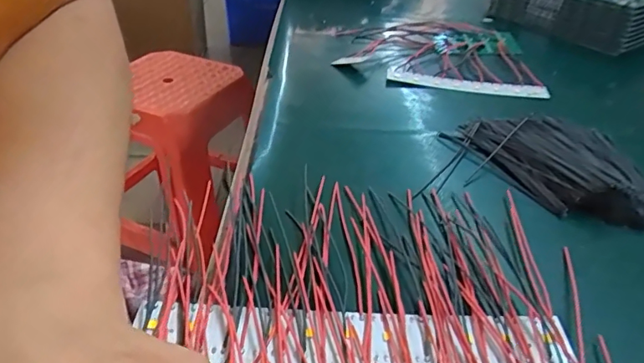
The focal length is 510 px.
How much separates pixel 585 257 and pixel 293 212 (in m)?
0.182

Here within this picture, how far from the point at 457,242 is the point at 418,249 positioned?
0.027 m

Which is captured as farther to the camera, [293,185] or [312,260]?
[293,185]

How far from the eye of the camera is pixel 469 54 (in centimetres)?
57.9

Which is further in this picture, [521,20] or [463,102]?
[521,20]

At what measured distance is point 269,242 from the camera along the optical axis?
0.306 m

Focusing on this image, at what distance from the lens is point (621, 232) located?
0.333m

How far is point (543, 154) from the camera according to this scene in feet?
1.250

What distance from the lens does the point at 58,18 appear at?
25.8cm

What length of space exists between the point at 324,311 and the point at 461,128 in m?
0.231

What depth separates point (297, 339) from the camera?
0.249m

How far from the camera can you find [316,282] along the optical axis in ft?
0.918

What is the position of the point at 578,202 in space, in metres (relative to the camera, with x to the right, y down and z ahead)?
(0.171, 0.014, 0.344)

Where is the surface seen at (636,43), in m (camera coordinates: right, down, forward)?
(0.379, -0.166, 0.619)

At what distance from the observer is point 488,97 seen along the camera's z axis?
1.627 ft

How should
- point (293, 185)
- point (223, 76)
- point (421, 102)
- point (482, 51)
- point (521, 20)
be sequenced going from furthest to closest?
point (223, 76) → point (521, 20) → point (482, 51) → point (421, 102) → point (293, 185)

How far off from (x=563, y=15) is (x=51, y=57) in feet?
2.016

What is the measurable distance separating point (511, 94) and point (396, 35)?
16.6 cm

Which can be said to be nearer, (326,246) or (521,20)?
(326,246)

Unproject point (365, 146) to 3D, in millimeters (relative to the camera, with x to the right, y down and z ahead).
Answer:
(35, -28, 413)

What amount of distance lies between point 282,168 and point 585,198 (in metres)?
0.208

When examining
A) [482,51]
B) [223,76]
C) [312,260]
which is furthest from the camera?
[223,76]

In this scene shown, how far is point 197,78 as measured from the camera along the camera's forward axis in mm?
1288
